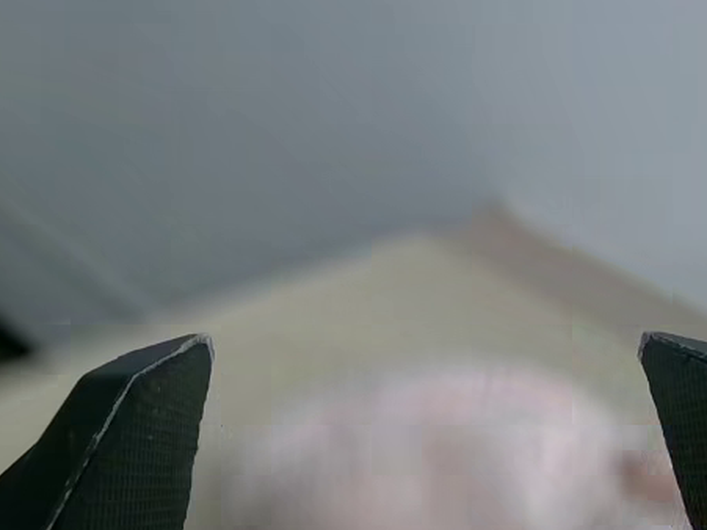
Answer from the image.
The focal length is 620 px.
If you stretched a string from pixel (x=684, y=359) straight to pixel (x=77, y=526), how long would it be? No need to be exact.
~8 centimetres
If you stretched a string from pixel (x=184, y=378) straight to pixel (x=146, y=519), how long would it be? No need to be exact.
~2 centimetres
If you stretched a string from pixel (x=137, y=414) straight to pixel (x=195, y=392), how long would it be? No need to be exact.
~2 centimetres
Please report the distance between the lens and pixel (x=195, y=392). No need to be exact.
~10 centimetres
Looking at this photo, what's the depth of pixel (x=684, y=359)? No need to be exact.
~9 centimetres
